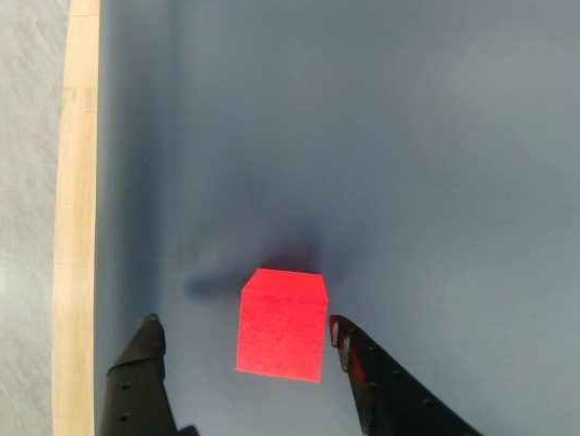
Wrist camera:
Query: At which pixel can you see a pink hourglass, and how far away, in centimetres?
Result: not in the image
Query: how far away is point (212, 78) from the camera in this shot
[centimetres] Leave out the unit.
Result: 14.4
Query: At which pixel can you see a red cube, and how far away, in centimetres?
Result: (281, 323), 11.2 cm
